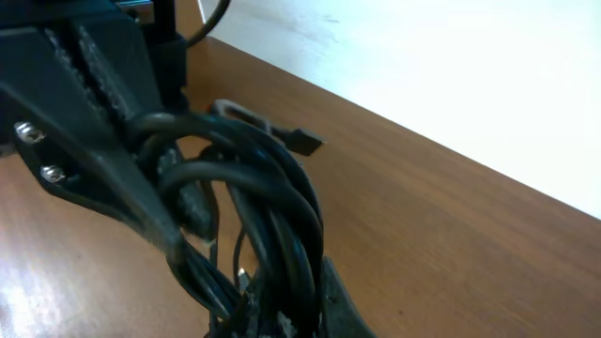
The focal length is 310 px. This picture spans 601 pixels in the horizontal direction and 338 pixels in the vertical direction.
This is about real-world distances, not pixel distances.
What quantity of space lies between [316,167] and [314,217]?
0.500 metres

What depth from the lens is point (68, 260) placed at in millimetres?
461

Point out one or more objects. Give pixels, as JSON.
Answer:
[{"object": "cables", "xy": [281, 216]}]

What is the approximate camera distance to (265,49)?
850 mm

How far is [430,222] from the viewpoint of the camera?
0.490 meters

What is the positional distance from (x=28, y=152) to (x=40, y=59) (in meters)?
0.037

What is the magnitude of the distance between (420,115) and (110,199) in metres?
0.607

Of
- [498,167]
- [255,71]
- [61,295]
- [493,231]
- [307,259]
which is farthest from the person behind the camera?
[255,71]

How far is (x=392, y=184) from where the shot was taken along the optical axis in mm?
546

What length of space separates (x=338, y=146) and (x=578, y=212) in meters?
0.414

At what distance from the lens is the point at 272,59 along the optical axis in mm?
849

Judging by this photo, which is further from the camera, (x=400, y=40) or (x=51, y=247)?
(x=400, y=40)

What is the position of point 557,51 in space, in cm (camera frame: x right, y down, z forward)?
(35.1, -15.7, 40.8)

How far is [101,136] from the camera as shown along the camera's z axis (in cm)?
8.6

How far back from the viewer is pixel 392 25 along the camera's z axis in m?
0.553

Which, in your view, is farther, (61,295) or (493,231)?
(493,231)

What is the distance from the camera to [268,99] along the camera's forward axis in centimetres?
74.4

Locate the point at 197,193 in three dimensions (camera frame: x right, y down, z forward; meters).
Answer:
(-0.030, 0.008, 0.090)
